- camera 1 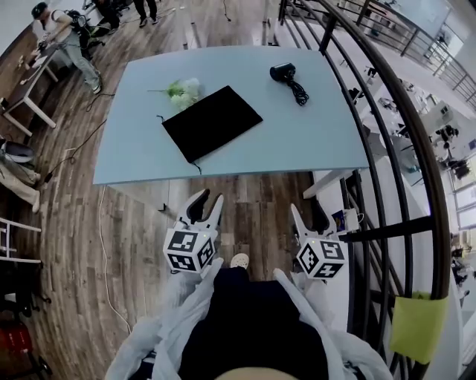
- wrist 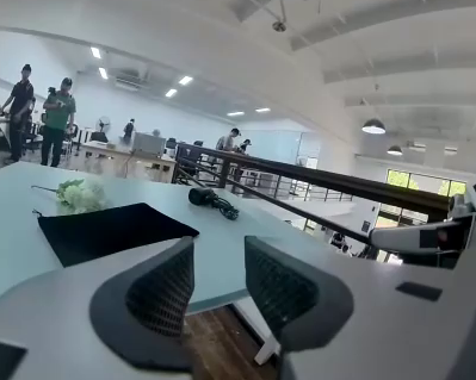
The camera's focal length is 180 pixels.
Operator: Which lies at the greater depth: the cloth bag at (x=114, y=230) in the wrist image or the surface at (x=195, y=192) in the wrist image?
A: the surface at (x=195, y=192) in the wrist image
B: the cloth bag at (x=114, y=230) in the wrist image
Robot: A
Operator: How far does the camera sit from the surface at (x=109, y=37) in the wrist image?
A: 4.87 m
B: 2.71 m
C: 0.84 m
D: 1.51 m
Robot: D
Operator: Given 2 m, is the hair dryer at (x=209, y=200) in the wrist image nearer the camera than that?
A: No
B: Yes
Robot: B
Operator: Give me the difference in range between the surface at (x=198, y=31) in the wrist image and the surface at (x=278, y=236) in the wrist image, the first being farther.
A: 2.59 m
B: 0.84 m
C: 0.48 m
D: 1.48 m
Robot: D
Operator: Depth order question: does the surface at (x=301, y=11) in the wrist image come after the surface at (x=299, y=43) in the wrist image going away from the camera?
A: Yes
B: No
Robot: B
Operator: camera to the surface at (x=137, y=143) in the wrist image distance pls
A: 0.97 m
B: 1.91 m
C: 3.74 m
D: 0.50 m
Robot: B
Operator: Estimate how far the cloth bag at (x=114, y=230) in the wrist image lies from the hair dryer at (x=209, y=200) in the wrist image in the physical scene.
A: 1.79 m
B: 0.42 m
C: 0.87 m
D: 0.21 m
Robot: B
